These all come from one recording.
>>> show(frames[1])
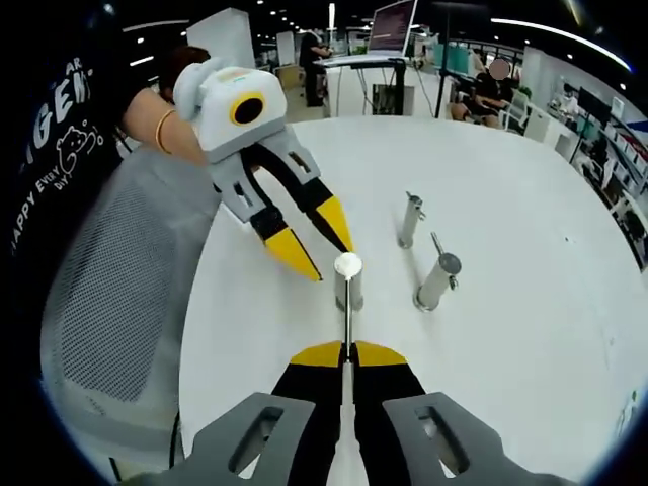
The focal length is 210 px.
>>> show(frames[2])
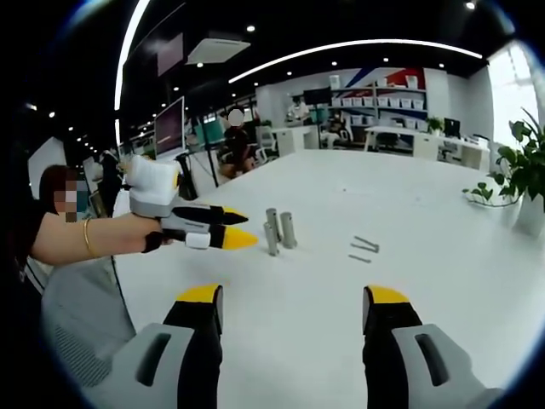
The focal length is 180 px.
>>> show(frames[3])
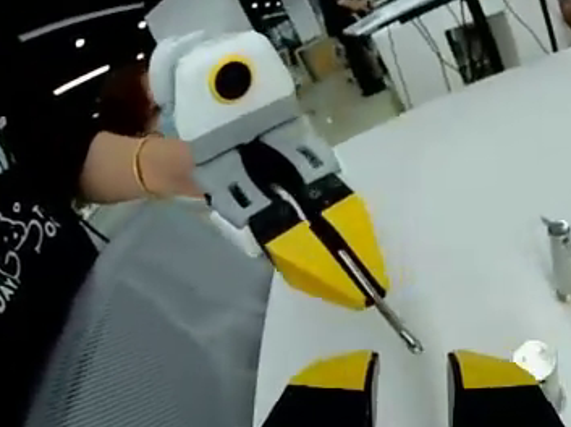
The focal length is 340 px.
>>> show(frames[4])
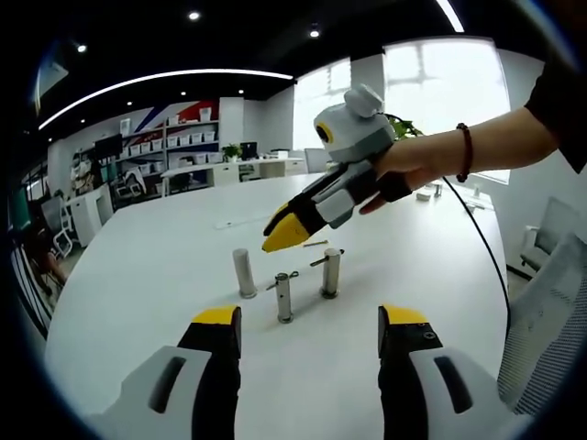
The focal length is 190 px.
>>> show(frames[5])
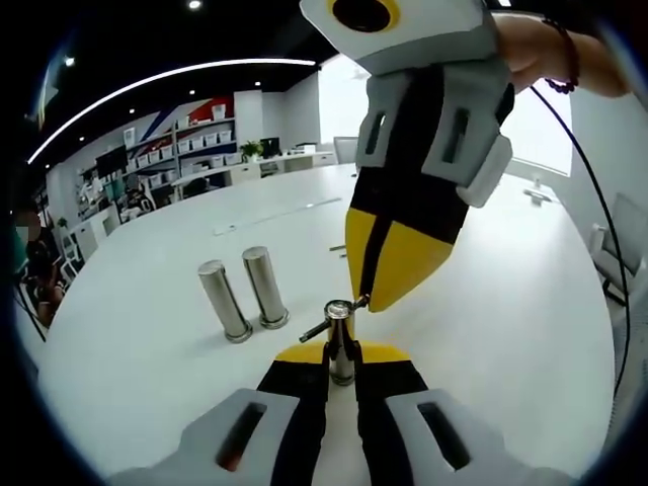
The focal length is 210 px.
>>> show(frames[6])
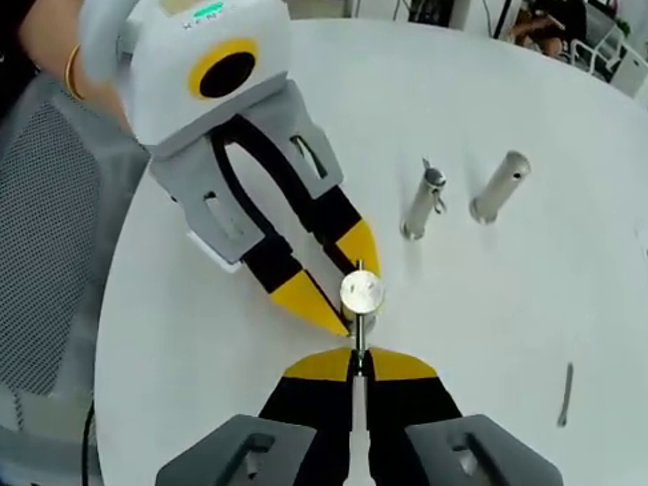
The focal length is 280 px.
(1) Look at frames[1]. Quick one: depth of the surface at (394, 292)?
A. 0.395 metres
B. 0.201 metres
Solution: B.
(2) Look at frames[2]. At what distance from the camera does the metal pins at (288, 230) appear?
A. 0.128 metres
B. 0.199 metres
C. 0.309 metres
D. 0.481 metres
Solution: C.
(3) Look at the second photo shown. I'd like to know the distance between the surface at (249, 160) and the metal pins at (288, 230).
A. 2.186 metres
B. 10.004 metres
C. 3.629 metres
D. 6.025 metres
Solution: A.
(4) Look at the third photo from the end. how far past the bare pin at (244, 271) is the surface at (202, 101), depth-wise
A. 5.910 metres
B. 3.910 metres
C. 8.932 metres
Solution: B.
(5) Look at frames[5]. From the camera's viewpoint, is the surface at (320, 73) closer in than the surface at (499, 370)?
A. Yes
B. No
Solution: B.
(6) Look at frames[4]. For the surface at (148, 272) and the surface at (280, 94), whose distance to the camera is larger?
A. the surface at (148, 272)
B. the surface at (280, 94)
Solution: B.
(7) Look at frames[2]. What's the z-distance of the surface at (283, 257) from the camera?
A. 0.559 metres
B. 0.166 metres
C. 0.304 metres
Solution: C.
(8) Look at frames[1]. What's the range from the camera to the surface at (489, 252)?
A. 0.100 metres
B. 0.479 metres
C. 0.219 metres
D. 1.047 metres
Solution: C.
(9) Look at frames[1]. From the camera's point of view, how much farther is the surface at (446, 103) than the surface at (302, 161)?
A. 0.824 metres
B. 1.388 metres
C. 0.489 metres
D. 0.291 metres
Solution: B.
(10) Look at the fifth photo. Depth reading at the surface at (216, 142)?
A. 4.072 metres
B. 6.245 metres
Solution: A.
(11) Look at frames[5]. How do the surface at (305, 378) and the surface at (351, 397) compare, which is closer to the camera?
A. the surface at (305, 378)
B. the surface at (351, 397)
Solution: A.
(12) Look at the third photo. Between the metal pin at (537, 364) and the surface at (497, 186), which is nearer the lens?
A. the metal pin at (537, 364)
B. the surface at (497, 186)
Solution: A.
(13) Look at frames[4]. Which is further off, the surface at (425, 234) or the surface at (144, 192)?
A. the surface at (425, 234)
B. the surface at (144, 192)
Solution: B.
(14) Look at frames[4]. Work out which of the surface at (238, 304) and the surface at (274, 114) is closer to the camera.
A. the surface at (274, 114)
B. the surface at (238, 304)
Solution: B.
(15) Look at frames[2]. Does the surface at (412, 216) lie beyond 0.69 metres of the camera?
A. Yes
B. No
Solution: B.
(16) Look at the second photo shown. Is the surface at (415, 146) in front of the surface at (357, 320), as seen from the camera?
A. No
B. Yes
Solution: A.
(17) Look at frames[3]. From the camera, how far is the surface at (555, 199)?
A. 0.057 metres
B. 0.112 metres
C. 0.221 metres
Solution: C.
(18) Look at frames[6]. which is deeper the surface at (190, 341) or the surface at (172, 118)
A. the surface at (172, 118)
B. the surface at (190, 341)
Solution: B.
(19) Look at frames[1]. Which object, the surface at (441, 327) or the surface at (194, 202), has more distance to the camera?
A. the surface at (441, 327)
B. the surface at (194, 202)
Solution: B.
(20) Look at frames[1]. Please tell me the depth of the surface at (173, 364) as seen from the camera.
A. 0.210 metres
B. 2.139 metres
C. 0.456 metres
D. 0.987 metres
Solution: A.
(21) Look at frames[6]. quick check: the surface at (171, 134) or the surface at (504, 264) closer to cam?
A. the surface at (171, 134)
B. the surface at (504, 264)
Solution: A.
